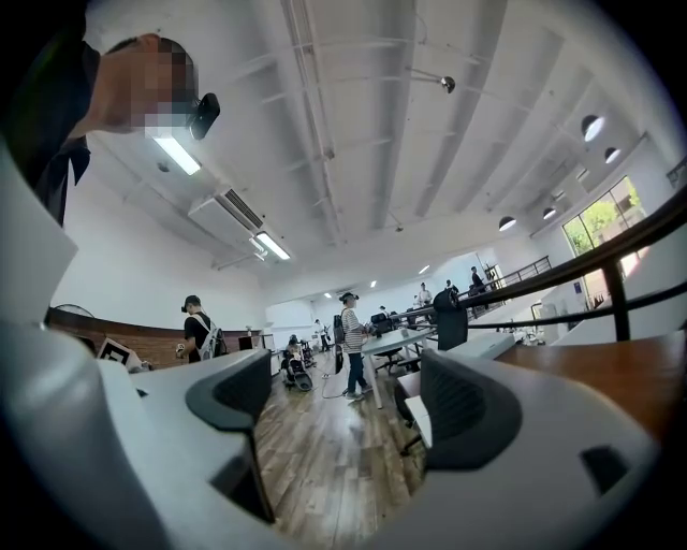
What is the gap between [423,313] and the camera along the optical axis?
1964mm

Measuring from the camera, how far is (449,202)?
4103 millimetres

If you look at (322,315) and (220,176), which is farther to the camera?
(322,315)

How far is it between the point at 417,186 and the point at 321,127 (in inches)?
108.36

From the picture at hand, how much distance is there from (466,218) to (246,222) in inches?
243.78

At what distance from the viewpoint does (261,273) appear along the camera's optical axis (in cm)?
472.4

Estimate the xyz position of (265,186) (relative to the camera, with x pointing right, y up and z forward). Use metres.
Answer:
(-1.295, 1.431, 2.372)

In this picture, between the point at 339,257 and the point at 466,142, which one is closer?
the point at 466,142

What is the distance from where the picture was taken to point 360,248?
15.485 ft

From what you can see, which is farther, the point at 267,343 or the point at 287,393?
the point at 267,343

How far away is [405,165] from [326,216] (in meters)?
1.97

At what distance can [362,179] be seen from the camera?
2.94 m

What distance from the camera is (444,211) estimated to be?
14.676ft

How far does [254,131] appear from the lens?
153.4cm

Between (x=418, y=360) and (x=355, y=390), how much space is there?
1.32m

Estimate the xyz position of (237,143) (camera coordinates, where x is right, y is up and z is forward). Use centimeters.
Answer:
(-139.3, 170.0, 157.2)

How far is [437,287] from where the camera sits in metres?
4.80

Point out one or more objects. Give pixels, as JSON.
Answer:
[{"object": "table", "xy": [602, 368]}]
